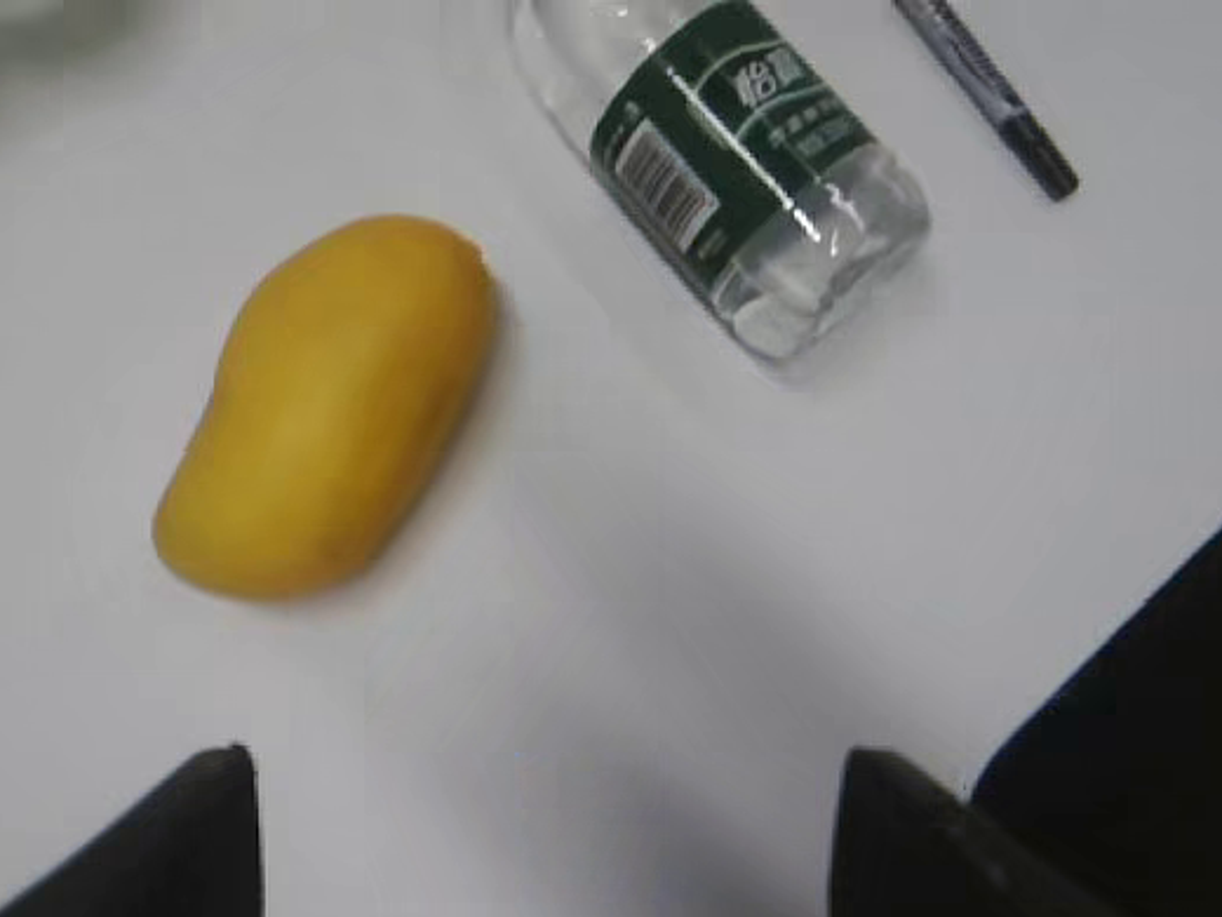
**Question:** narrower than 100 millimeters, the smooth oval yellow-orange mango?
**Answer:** Yes.

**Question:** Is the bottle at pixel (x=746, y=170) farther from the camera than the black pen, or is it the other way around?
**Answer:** The black pen, by depth.

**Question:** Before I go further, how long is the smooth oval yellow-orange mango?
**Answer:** Probably 110 millimeters.

